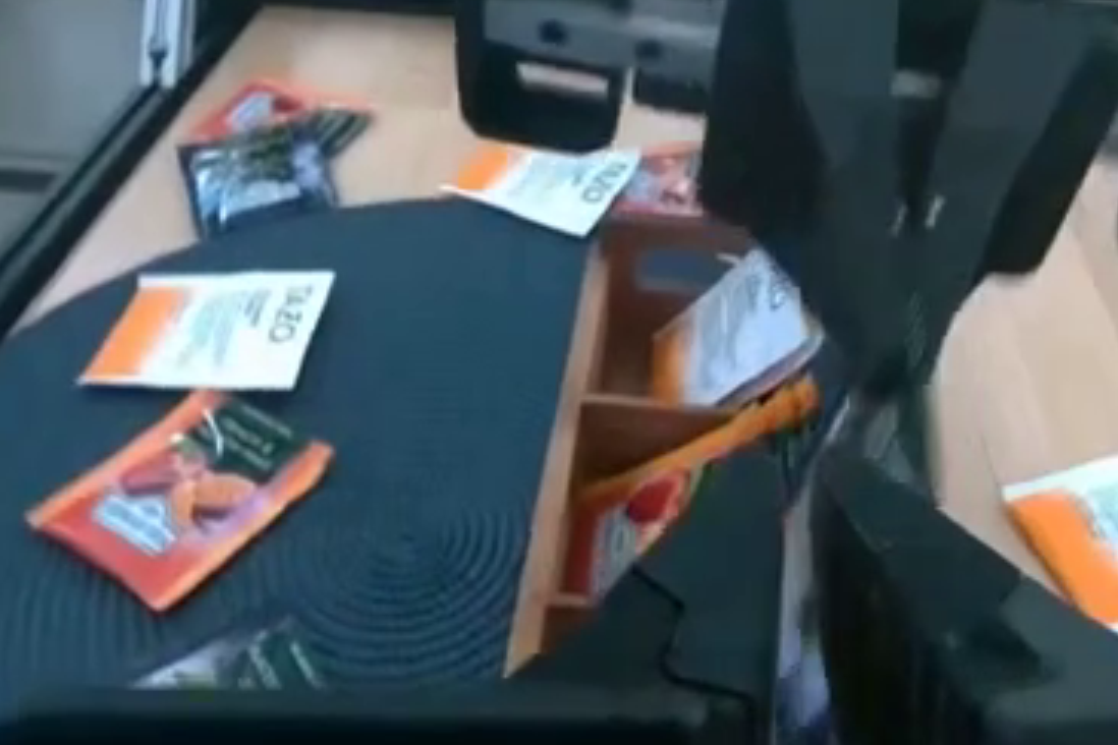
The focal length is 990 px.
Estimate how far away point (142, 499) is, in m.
0.334
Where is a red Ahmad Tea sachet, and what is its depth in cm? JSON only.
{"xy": [175, 502], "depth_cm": 33.4}
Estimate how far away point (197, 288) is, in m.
0.413
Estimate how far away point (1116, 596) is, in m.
0.343
